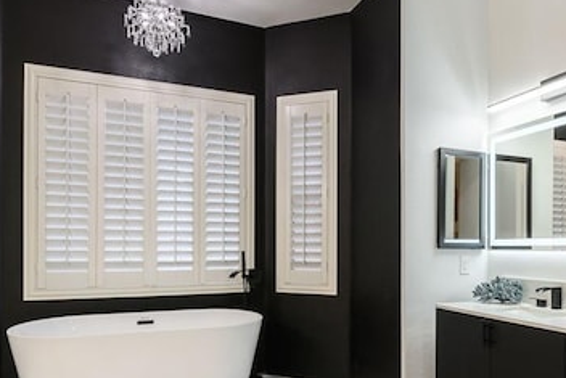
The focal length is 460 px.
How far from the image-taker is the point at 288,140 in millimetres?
3860

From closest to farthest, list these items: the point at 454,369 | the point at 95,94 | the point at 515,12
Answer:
the point at 454,369
the point at 515,12
the point at 95,94

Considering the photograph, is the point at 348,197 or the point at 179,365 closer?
the point at 179,365

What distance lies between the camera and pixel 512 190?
9.45 feet

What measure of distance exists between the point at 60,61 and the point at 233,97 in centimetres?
124

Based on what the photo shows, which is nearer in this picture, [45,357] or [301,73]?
[45,357]

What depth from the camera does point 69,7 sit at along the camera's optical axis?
11.8 feet

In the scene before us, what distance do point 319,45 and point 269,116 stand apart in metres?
0.69

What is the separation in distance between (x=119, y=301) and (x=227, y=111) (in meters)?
1.69

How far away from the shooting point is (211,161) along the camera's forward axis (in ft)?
12.4

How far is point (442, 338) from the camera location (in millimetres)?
2627

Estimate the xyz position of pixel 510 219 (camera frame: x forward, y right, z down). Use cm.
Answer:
(286, 146, 20)

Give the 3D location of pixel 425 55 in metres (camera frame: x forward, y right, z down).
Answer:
(3.05, 0.93, -0.84)

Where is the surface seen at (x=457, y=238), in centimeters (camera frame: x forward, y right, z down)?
(296, 116, 33)

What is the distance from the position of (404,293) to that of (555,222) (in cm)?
96

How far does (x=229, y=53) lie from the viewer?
3974 millimetres

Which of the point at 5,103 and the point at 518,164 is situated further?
the point at 5,103

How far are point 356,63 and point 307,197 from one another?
1082mm

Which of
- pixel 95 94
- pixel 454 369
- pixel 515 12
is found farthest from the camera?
pixel 95 94

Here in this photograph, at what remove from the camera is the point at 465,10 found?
3204mm

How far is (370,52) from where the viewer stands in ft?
11.2

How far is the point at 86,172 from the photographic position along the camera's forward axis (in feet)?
11.4

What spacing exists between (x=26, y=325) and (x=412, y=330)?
2443 mm
